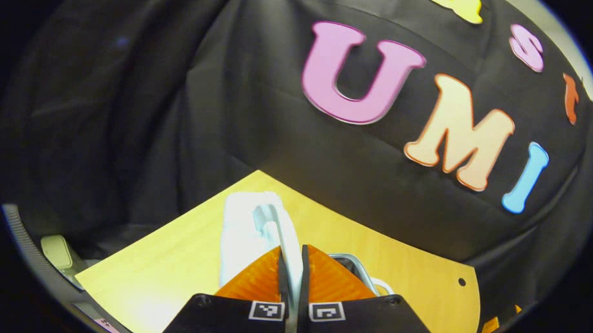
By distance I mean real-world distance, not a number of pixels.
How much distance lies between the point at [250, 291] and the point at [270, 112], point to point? 64.9 centimetres
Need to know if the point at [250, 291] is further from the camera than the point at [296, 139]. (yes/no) no
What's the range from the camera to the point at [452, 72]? 38.6 centimetres
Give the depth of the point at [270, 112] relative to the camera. 66.7 centimetres
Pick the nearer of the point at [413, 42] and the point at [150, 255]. the point at [150, 255]
